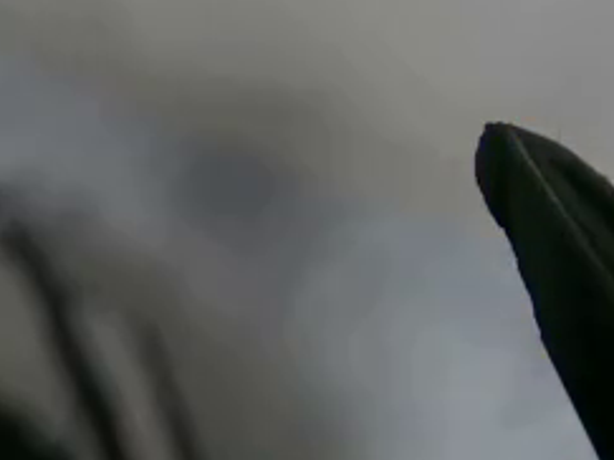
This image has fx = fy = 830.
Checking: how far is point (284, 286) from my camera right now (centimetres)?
roughly 81.6cm
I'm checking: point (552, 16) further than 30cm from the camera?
yes
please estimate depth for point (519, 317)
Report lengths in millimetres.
roughly 800mm
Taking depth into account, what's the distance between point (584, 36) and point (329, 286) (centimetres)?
roughly 41.3cm
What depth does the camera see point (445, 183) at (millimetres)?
roughly 652mm
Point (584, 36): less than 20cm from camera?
no
